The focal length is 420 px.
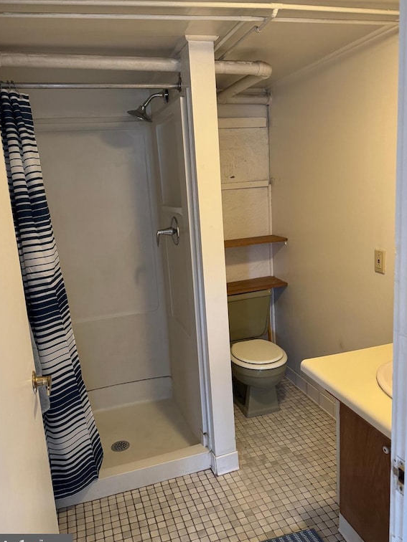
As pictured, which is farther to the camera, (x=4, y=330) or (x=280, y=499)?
(x=280, y=499)

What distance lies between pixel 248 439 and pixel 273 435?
153 mm

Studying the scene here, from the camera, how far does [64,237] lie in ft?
8.74

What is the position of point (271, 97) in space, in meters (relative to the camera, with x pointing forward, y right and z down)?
(2.93, 0.48, -1.22)

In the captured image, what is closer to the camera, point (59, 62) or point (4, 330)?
point (4, 330)

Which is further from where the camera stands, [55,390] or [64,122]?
[64,122]

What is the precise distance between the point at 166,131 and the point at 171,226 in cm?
54

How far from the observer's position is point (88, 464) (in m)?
2.04

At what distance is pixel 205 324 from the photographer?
2.11 meters

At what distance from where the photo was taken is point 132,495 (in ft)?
7.00

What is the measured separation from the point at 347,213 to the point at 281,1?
114cm

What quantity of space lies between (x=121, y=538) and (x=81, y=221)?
174 cm

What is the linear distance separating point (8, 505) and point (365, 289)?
1.89 metres

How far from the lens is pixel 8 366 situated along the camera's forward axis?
104cm

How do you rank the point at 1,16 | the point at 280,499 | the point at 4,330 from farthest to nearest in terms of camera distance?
the point at 280,499
the point at 1,16
the point at 4,330

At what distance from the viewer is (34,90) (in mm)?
2442

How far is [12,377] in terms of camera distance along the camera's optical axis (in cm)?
106

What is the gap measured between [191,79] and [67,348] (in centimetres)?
134

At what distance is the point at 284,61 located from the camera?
2339 mm

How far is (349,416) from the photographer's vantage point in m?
1.63

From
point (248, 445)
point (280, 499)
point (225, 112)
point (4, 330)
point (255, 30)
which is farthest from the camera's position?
point (225, 112)

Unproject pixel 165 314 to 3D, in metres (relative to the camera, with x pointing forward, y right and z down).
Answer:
(2.95, -0.27, 0.30)

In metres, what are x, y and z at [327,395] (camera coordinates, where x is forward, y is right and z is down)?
(2.70, 0.79, 0.79)
